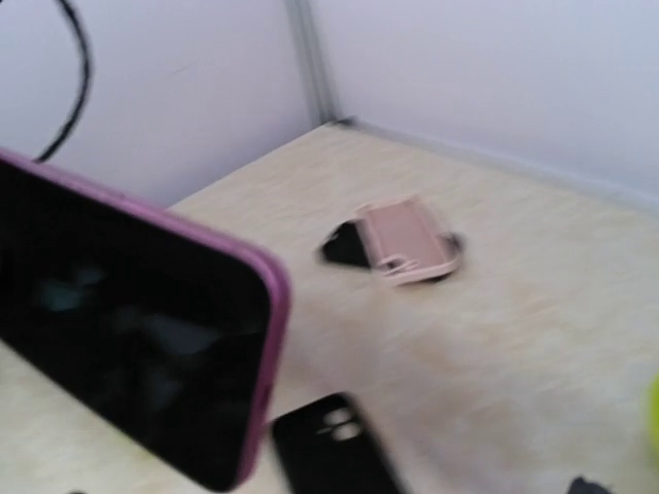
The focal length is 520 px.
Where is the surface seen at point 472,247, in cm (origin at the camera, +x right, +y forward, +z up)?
(16.1, 56.0, 0.0)

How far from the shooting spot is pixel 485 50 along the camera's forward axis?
0.656m

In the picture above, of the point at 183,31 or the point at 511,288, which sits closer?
the point at 511,288

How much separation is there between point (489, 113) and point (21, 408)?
0.687m

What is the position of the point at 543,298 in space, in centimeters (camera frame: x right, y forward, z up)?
(20.7, 47.5, -4.9)

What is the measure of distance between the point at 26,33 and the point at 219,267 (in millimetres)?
664

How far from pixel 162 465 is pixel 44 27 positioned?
22.34 inches

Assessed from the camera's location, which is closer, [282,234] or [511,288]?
[511,288]

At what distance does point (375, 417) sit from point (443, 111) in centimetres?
51.5

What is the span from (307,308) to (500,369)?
20.5cm

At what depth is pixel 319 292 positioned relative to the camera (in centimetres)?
55.0

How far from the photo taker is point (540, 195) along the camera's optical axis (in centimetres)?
61.9

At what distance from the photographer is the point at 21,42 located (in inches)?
23.68

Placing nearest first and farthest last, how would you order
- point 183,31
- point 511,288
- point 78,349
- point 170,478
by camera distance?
point 78,349 < point 170,478 < point 511,288 < point 183,31

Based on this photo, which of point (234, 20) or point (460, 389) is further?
point (234, 20)

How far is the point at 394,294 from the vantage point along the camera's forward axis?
0.525m

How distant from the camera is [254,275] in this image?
0.120 meters

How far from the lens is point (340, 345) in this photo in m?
0.481

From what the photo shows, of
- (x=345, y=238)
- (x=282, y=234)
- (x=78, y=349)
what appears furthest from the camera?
(x=282, y=234)

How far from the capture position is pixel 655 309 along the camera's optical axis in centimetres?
43.1

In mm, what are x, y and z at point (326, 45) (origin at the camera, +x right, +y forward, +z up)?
(4, 886, 353)

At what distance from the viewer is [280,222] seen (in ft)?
2.243

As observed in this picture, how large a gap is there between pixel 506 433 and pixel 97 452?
345 millimetres
